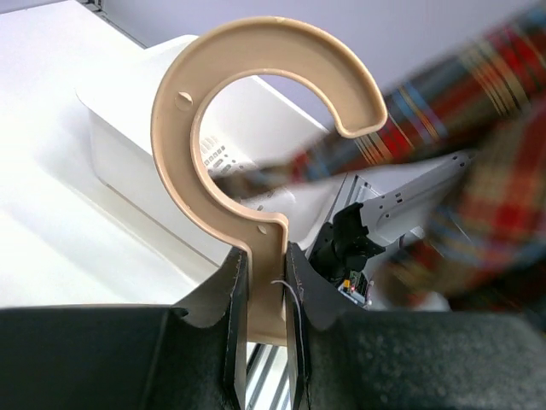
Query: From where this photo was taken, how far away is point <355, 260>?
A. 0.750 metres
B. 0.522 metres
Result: B.
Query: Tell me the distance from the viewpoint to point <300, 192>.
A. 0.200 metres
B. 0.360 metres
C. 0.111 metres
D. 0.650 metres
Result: D.
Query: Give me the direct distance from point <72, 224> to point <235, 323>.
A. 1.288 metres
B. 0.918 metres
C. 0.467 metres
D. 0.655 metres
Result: C.
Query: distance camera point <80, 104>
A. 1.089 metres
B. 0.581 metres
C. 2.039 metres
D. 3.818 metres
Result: B.
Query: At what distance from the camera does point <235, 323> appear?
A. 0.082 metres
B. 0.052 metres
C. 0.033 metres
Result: A.
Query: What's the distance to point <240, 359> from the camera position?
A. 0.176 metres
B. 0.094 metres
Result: B.
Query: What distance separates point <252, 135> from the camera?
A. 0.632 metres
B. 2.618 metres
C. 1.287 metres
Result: A.
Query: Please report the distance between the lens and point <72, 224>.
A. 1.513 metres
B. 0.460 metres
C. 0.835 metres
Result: B.
